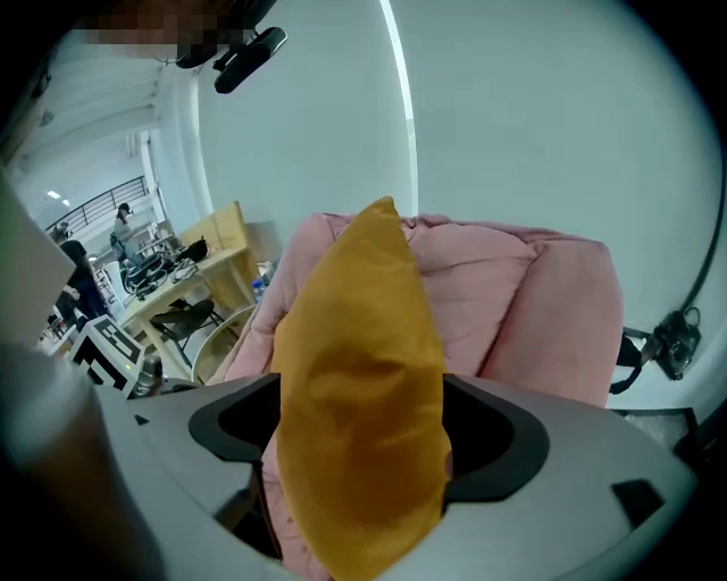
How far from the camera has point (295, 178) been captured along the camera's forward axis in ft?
2.50

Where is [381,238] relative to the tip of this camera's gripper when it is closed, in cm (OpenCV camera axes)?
(2.9, -10.9, 7.0)

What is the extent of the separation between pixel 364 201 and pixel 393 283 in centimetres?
67.7

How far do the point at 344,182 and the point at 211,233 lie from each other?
111.1 centimetres

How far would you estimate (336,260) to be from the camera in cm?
17.7

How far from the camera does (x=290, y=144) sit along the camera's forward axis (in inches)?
26.03

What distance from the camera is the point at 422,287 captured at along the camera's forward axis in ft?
0.56

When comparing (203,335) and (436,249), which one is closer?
(436,249)

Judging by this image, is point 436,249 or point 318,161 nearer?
point 436,249

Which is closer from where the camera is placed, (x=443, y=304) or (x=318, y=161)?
(x=443, y=304)

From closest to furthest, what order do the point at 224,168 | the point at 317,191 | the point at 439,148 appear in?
1. the point at 439,148
2. the point at 317,191
3. the point at 224,168

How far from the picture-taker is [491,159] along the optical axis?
0.37 metres

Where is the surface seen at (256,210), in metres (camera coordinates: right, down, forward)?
(-0.691, -0.539, 0.981)

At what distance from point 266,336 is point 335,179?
703mm

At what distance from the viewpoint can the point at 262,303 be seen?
0.39 meters

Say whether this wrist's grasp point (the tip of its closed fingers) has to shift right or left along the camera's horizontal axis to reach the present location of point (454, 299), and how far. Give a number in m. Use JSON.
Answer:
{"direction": "right", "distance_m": 0.145}

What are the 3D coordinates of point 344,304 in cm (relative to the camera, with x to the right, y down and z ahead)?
(-1.3, 1.2, 14.7)

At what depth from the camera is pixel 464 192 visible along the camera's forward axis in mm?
469

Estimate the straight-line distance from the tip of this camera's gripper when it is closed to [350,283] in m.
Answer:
0.08

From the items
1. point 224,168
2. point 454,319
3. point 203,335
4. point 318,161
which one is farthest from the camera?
point 203,335

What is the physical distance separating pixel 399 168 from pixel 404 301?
2.149 ft

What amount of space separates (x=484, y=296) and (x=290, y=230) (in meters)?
1.03

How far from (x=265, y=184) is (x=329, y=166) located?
468mm

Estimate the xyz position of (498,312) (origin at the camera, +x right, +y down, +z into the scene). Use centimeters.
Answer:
(19.9, 3.1, 20.8)

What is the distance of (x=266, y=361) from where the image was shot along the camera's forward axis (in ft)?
1.16

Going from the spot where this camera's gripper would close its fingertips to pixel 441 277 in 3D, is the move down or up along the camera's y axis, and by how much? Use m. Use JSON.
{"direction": "up", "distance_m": 0.074}

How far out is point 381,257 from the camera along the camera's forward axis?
0.17 metres
